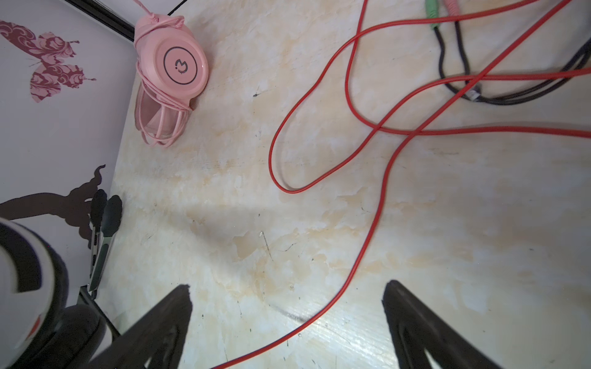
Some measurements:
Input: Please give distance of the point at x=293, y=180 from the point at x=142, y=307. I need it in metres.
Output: 0.373
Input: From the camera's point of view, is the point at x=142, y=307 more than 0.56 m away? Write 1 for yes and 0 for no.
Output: 0
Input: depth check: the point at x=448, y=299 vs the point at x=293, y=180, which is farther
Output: point at x=293, y=180
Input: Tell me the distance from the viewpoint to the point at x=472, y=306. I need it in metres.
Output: 0.136
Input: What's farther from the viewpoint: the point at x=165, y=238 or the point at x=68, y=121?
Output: point at x=68, y=121
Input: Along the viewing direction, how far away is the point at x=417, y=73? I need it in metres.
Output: 0.180
